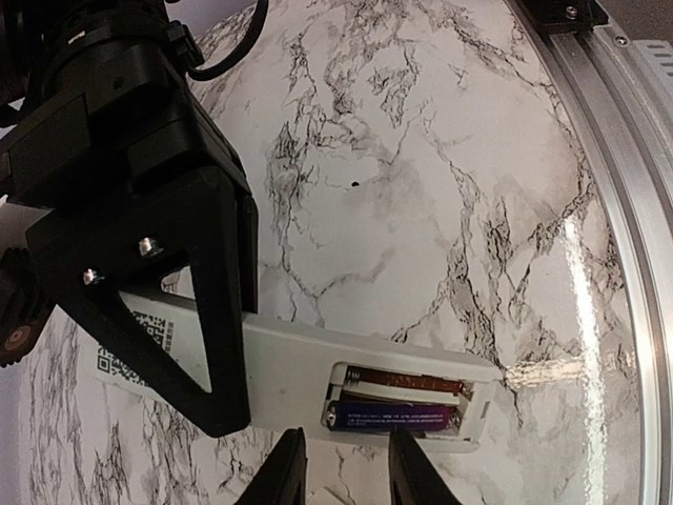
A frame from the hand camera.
What's the distance from my viewpoint to the spot at pixel 621,309, in metres? Number only.
0.144
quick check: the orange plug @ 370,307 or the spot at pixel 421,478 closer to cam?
not in view
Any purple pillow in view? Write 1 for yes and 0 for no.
0
Please tell me the depth of the spot at pixel 422,283 as seen from the camera. Report lengths in metres. Number only.
0.194
